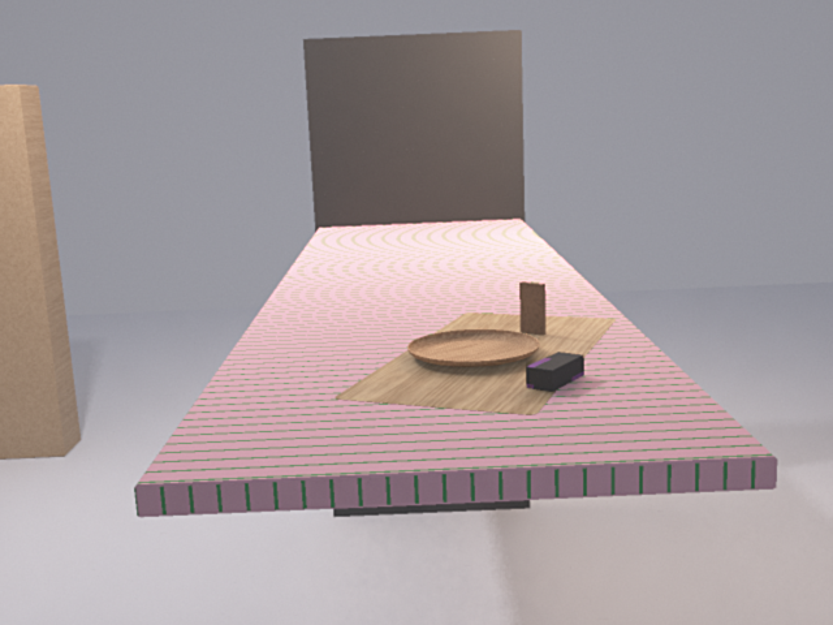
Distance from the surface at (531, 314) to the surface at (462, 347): 11.9 cm
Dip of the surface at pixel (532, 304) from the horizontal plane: 90°
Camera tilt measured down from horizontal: 12°
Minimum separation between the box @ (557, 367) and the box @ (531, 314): 17.6 cm
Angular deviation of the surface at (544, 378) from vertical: 0°
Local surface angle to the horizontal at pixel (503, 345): 2°
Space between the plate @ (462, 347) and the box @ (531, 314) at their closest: 4.8 cm
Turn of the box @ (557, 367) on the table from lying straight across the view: 54°
